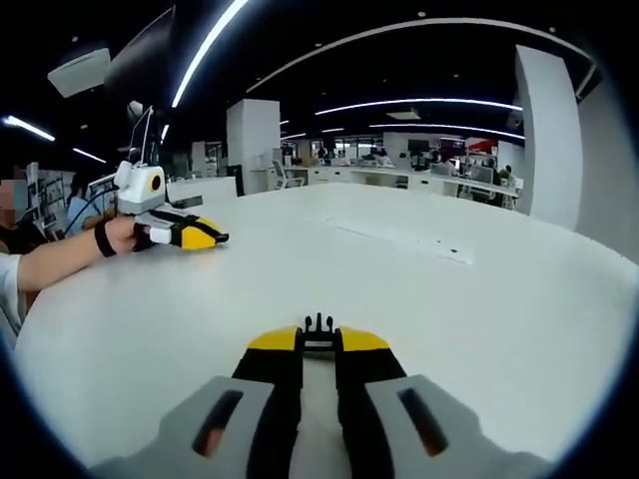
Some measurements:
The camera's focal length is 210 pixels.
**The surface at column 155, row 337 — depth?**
around 0.12 meters

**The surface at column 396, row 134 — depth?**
around 4.74 meters

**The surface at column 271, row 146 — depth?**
around 4.67 meters

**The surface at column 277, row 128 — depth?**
around 4.67 meters

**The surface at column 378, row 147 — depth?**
around 5.00 meters

